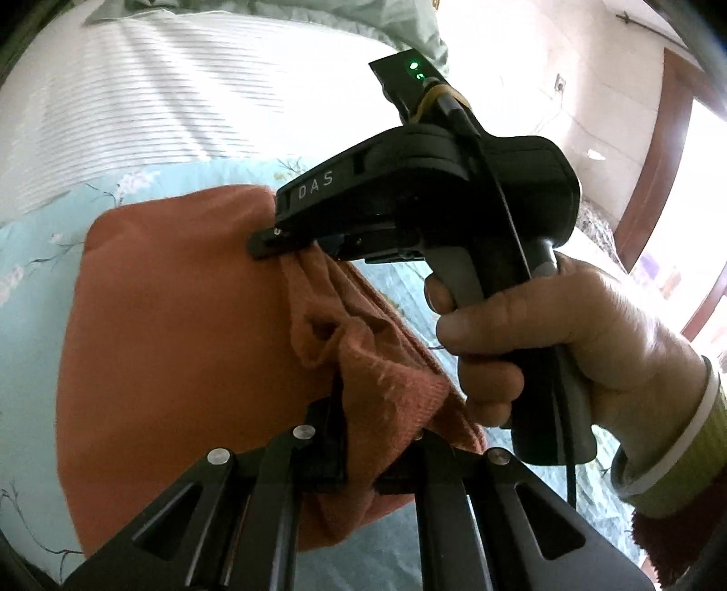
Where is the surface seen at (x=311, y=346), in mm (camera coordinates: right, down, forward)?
(-21, 19, 126)

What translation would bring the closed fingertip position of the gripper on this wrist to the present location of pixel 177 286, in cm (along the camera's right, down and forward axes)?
(-11.2, -4.6, 1.8)

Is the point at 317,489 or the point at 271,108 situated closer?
the point at 317,489

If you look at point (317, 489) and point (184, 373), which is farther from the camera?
point (184, 373)

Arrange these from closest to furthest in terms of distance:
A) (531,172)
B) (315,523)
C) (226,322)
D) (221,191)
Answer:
1. (531,172)
2. (315,523)
3. (226,322)
4. (221,191)

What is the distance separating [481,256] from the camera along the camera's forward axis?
9.1 cm

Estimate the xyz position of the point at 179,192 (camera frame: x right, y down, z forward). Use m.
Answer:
(-0.222, -0.141, 0.277)

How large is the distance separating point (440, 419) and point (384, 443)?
60mm

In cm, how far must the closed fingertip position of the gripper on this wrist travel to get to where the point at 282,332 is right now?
4.8

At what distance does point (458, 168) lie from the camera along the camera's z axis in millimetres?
67

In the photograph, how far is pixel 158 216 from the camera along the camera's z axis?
0.183 m

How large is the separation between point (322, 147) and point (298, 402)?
0.412 metres

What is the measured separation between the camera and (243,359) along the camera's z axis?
134 mm

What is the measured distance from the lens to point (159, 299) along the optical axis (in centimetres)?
13.9

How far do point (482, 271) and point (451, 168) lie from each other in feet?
0.129

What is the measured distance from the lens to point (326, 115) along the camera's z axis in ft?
1.215

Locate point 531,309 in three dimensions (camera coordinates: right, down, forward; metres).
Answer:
(0.052, 0.001, 0.072)

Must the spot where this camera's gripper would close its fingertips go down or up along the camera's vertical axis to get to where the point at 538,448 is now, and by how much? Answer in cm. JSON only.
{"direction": "down", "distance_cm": 1.9}

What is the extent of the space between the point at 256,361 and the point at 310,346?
3.3cm

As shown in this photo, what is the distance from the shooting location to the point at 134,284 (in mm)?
135

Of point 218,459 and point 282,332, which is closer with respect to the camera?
point 218,459

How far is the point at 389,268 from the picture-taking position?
242mm

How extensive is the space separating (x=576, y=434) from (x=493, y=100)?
2.568ft

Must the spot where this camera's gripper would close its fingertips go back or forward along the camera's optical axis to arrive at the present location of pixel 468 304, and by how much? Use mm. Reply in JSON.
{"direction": "back", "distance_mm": 36}

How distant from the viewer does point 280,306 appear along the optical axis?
0.513 ft

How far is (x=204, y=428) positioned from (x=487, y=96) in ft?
2.634

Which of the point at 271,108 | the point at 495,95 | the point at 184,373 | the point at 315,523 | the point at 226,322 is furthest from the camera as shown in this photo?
the point at 495,95
